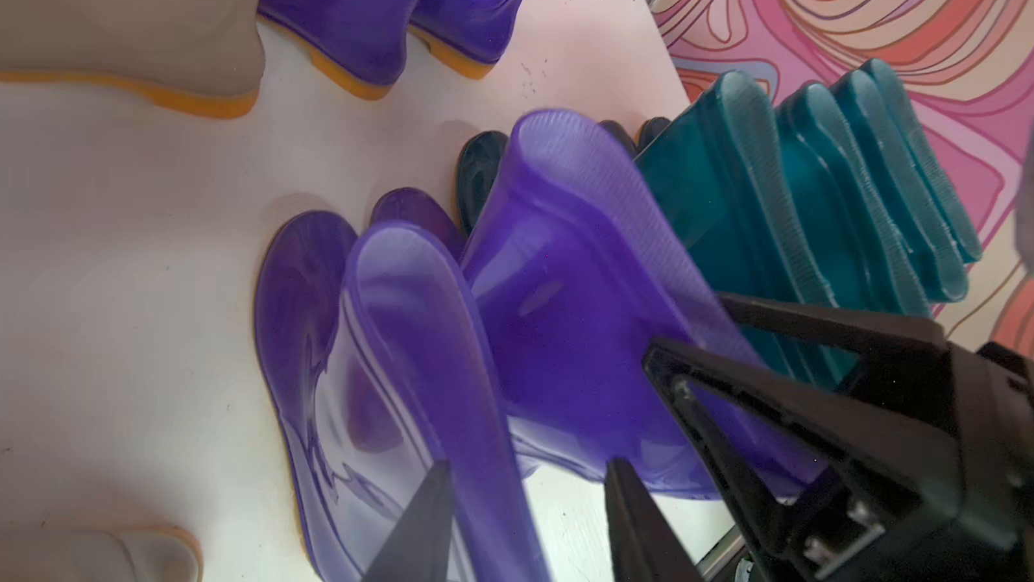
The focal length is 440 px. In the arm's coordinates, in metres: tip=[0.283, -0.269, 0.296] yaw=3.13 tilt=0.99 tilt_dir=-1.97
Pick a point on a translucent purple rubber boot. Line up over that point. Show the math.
Translucent purple rubber boot: pixel (586, 281)
Going straight down, the gripper lands at: (503, 480)
Error right in the image ≈ 0.048 m
Error up in the image ≈ 0.063 m
Image right, in the arm's axes = (cos(yaw), sin(yaw)) = (cos(3.13), sin(3.13)) = (-1.000, 0.012)
Image up, in the arm's axes = (-sin(yaw), cos(yaw)) = (-0.012, -1.000)
Move = error right × image right + error up × image up = 0.048 × (-1.000, 0.012) + 0.063 × (-0.012, -1.000) = (-0.049, -0.062) m
Goal = tip + move = (0.283, -0.269) + (-0.049, -0.062) = (0.234, -0.331) m
Distance to move = √((-0.049)² + (-0.062)²) = 0.079 m
Lined up already (within 0.02 m)? 0.079 ≥ 0.02, so no
